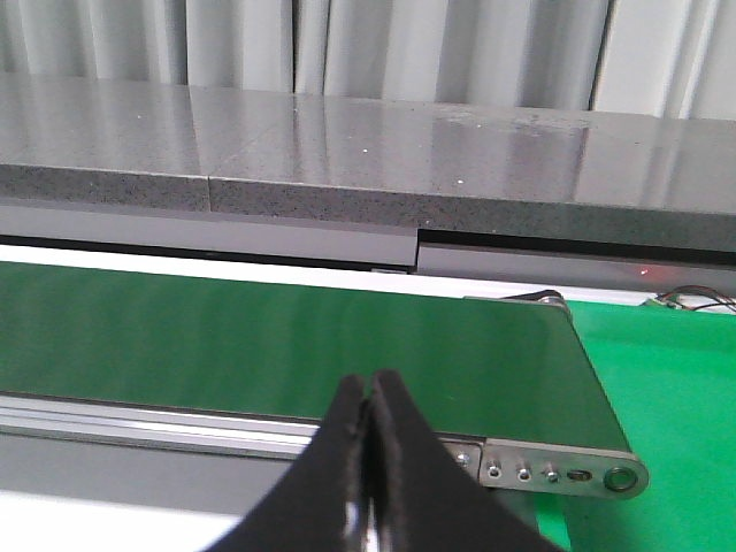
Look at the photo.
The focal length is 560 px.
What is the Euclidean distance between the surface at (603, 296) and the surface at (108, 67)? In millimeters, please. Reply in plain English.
Taking depth into account, the surface at (603, 296) and the surface at (108, 67) are 1083 mm apart.
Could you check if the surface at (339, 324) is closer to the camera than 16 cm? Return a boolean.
false
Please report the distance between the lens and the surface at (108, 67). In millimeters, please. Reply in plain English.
In camera coordinates, the surface at (108, 67) has a depth of 1195 mm.
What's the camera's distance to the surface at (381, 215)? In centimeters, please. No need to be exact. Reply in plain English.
Seen from the camera, the surface at (381, 215) lies at a depth of 59 cm.
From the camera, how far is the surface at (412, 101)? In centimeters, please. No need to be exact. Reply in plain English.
The surface at (412, 101) is at a depth of 115 cm.
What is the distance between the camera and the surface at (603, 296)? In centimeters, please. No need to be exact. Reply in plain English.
The z-distance from the camera to the surface at (603, 296) is 59 cm.
